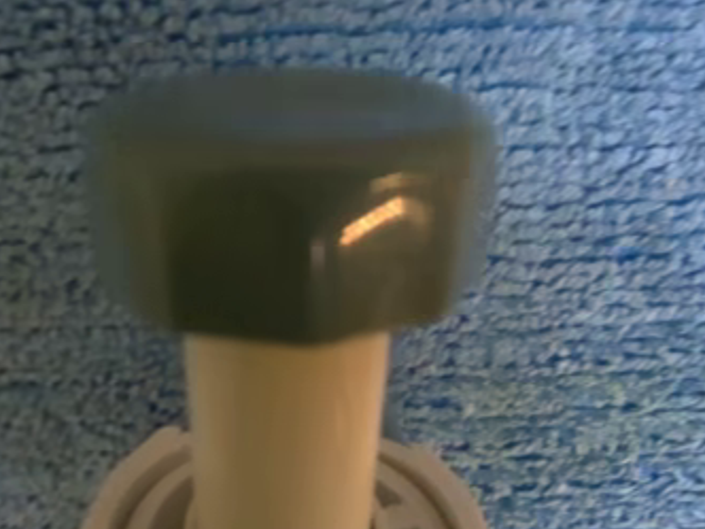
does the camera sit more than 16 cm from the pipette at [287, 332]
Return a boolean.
False
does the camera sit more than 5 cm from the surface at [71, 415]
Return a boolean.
True
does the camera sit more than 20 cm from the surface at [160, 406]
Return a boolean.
False
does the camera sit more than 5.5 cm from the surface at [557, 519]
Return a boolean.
True
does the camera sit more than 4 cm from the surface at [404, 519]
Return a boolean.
True
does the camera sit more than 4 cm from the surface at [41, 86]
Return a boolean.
True
